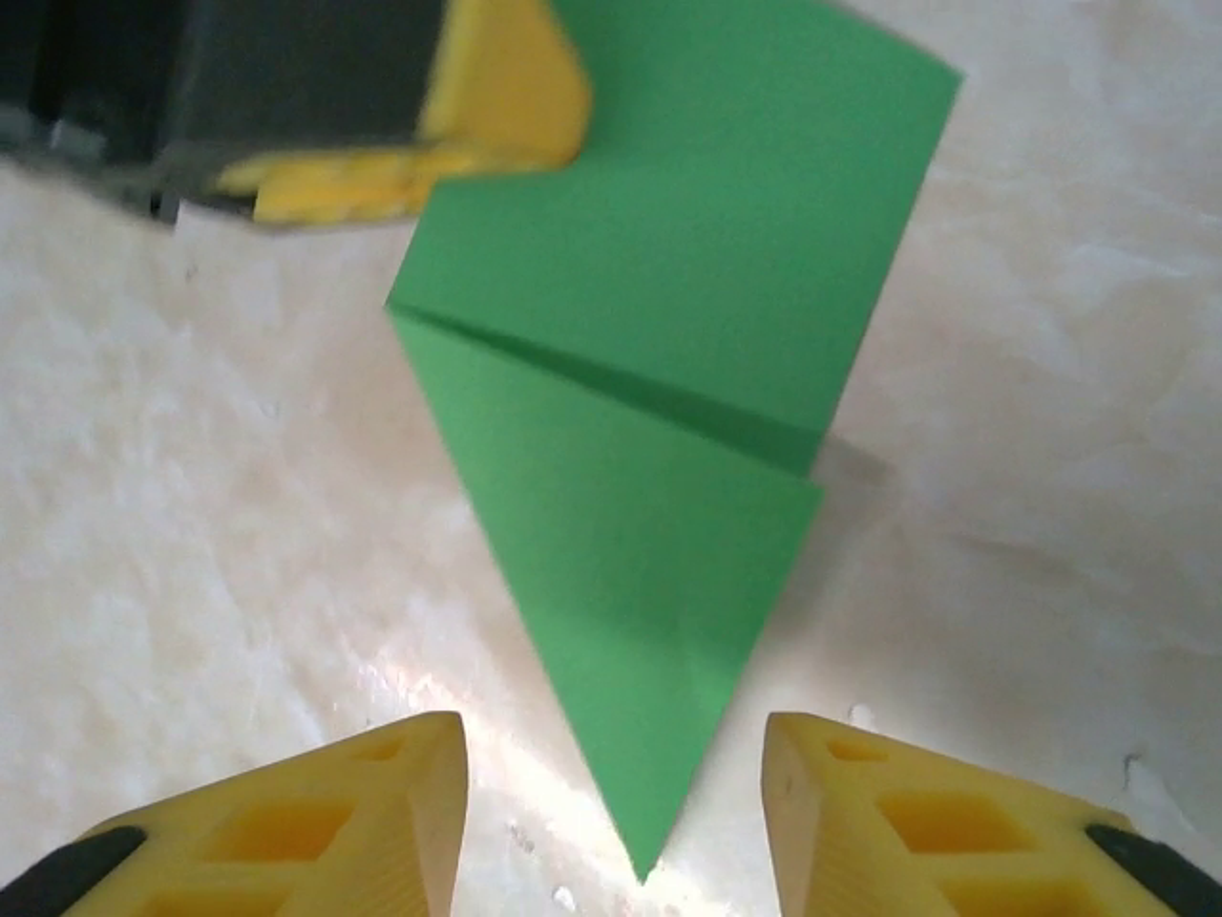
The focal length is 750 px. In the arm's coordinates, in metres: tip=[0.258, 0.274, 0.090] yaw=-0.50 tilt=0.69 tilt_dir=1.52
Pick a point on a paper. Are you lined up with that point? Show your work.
Paper: pixel (634, 323)
Where the gripper would land, going straight down: (728, 683)
Error right in the picture ≈ -0.015 m
Error up in the picture ≈ 0.076 m
Picture right, in the arm's axes = (cos(yaw), sin(yaw)) = (cos(-0.50), sin(-0.50)) = (0.878, -0.479)
Picture up, in the arm's axes = (-sin(yaw), cos(yaw)) = (0.479, 0.878)
Move = error right × picture right + error up × picture up = -0.015 × (0.878, -0.479) + 0.076 × (0.479, 0.878) = (0.023, 0.074) m
Target = tip + move = (0.258, 0.274) + (0.023, 0.074) = (0.281, 0.348) m
Distance to move = √(0.023² + 0.074²) = 0.077 m
Lined up (within 0.02 m)? 0.077 ≥ 0.02, so no
